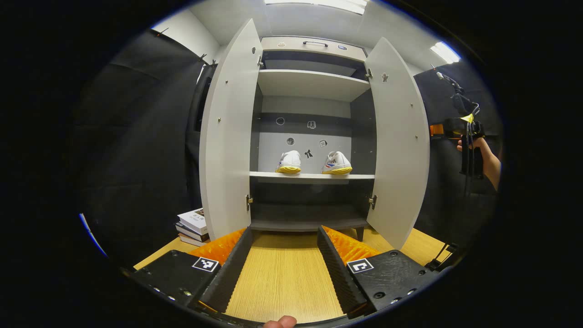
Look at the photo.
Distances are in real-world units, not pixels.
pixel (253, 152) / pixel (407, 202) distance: 57 cm
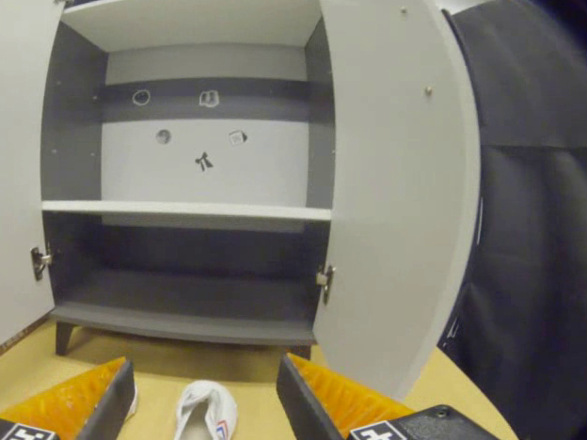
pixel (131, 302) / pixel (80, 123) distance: 43 cm
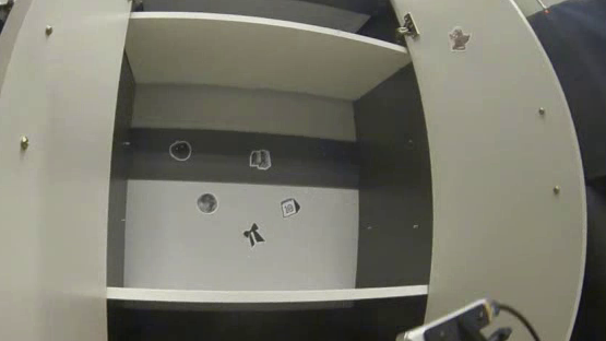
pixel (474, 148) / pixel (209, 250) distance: 50 cm
